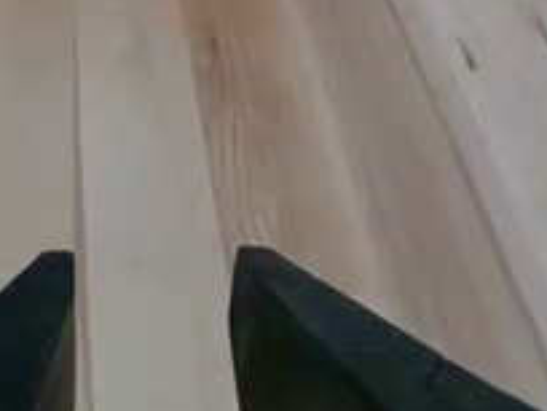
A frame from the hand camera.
- pixel (470, 89) z-depth (inches): 12.2
- depth of pixel (374, 111) (inches): 12.1
- pixel (443, 197) distance from viewpoint (inches): 11.2
- pixel (156, 111)/pixel (390, 393) closer to camera: pixel (390, 393)
- pixel (416, 20) camera range (inches): 13.1
- pixel (183, 181) depth (inches): 11.7
